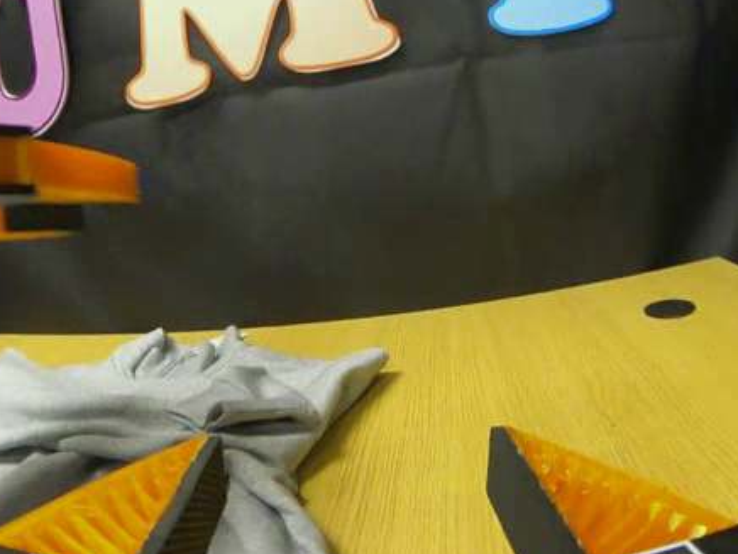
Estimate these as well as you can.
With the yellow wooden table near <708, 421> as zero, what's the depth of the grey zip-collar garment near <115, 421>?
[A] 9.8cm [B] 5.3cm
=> [A]
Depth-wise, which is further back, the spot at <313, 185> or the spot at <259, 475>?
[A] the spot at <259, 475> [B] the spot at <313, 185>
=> [B]
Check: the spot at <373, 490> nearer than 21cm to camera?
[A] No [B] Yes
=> [A]
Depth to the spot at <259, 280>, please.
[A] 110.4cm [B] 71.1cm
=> [B]
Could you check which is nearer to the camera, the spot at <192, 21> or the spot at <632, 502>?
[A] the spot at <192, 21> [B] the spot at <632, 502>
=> [B]
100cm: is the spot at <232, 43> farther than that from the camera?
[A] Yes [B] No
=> [B]
